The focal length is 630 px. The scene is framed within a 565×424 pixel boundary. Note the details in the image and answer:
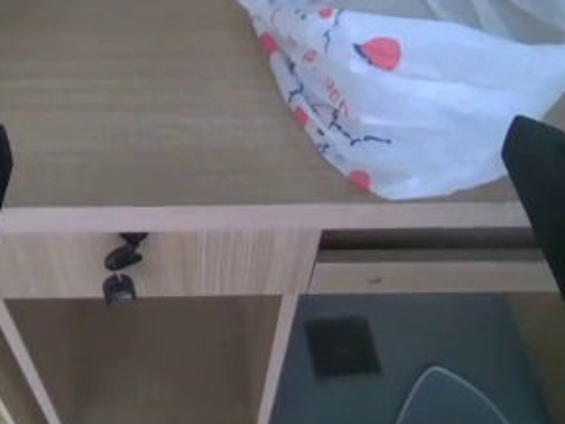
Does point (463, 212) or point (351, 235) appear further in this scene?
point (351, 235)

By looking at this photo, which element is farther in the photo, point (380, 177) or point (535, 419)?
point (535, 419)

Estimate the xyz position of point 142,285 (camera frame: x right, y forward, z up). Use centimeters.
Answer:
(-11.6, 52.2, -6.2)

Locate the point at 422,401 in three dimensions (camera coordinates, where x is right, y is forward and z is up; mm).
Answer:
(228, 1120, -314)

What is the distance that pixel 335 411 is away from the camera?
109.0 cm

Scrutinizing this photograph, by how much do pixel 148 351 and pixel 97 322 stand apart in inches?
3.56

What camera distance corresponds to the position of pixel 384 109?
1.343 feet

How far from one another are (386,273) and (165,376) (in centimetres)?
49.7

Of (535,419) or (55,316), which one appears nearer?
(55,316)

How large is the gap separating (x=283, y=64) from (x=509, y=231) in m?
0.223

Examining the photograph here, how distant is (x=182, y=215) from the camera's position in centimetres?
43.6

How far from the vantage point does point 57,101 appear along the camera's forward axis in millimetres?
477

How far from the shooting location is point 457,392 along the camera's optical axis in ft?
3.739

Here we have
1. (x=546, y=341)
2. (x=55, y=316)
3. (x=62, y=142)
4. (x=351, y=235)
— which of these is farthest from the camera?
(x=546, y=341)

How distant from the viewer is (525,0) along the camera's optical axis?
556mm

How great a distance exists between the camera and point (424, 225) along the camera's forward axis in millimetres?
467

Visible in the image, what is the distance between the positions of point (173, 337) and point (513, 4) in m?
0.653

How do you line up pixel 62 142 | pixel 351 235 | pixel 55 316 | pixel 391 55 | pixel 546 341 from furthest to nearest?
pixel 546 341 → pixel 55 316 → pixel 351 235 → pixel 62 142 → pixel 391 55

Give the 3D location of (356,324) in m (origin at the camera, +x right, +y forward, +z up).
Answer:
(0.129, 1.178, -0.200)

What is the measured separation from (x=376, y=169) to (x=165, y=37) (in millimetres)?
224

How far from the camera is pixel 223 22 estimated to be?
554 millimetres

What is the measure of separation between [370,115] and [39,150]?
0.234 meters

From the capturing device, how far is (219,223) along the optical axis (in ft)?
1.455
